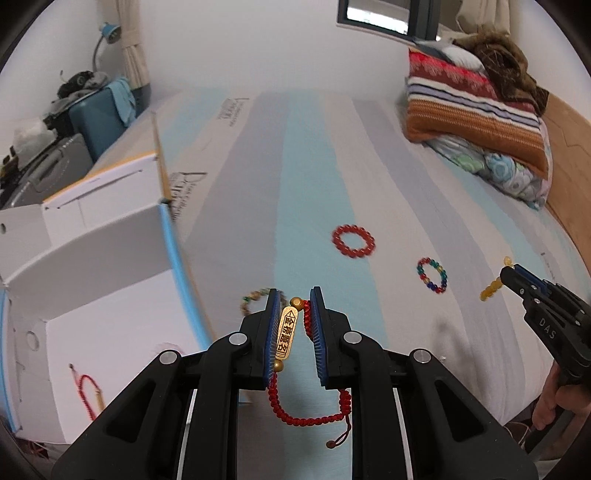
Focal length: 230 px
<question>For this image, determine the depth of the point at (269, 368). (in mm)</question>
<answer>68 millimetres</answer>
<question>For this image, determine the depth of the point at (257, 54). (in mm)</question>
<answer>787 millimetres</answer>
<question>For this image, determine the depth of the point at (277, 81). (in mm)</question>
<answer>897 millimetres</answer>
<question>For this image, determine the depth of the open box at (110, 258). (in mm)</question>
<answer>232 millimetres</answer>
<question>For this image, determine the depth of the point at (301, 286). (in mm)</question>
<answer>309 millimetres</answer>
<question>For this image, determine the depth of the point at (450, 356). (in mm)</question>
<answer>238 millimetres</answer>
